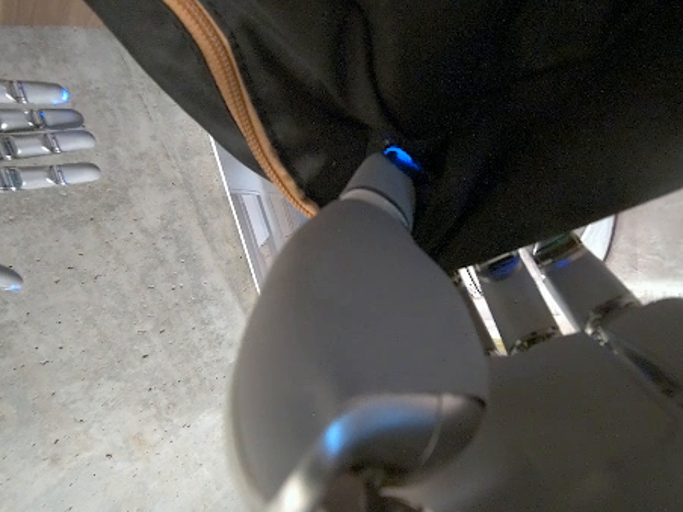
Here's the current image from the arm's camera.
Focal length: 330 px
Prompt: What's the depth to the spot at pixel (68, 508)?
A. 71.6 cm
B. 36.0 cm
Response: A

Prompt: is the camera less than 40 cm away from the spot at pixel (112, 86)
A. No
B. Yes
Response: A

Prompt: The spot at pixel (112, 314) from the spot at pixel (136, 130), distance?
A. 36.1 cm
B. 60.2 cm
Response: A

